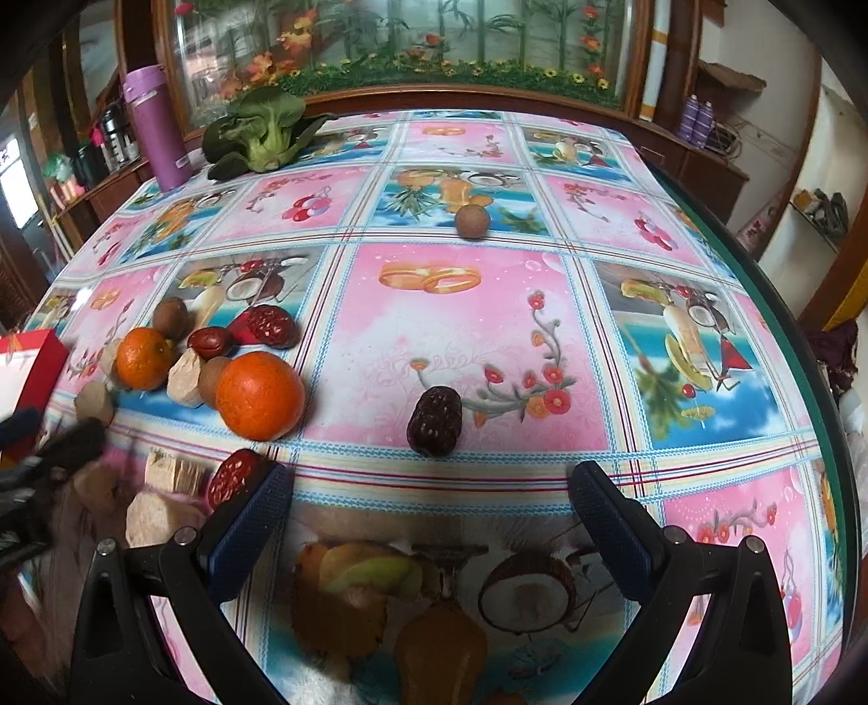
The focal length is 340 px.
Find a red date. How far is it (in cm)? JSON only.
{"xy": [272, 326], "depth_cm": 14.0}
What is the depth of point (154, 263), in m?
0.21
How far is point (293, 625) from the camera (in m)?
0.08
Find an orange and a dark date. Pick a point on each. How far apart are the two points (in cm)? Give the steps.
Orange: pixel (260, 392), depth ~ 10.4 cm
Dark date: pixel (435, 422), depth ~ 11.1 cm
Offset across the image ~ 6.0 cm
Depth offset = 11.1 - 10.4 = 0.7 cm
Straight-line distance = sqrt(offset across the image**2 + depth offset**2) = sqrt(6.0**2 + 0.7**2) = 6.0 cm
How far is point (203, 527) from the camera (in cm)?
6.4
